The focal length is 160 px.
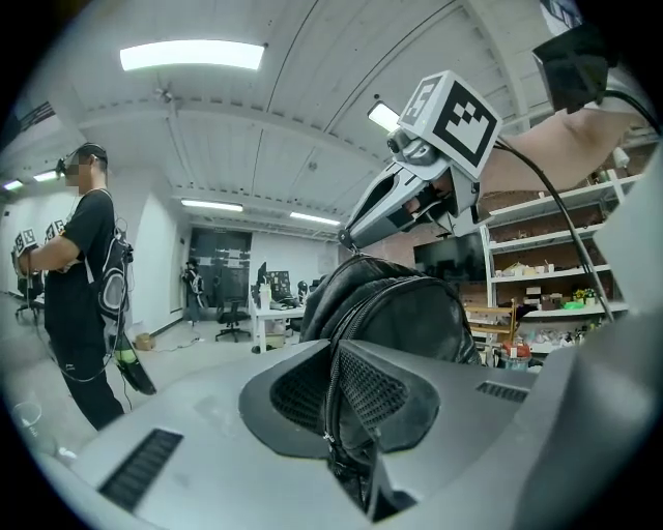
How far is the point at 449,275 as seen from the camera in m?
2.244

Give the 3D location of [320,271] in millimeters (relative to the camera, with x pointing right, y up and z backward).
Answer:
(-477, -232, -4844)

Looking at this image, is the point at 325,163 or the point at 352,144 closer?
the point at 352,144

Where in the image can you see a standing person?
(78, 300)

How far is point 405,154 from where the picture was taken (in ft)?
0.441

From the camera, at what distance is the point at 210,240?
11.765ft

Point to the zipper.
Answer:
(330,389)

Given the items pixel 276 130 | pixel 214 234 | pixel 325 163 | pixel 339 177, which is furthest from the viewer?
pixel 214 234

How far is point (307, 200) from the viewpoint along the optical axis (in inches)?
131.32

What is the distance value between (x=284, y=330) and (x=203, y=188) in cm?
320.7

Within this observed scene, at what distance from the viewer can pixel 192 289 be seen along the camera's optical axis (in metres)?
3.089

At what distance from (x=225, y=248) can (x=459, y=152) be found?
4.819 meters

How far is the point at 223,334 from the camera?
2.393 m

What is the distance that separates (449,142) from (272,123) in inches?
78.63

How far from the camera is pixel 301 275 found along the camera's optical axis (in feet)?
15.079

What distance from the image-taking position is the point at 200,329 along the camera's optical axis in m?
2.576

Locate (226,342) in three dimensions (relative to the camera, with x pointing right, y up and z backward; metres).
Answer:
(-1.903, -1.356, -2.241)

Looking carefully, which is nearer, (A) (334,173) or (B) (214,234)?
(A) (334,173)

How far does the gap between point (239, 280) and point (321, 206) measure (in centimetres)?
292.2
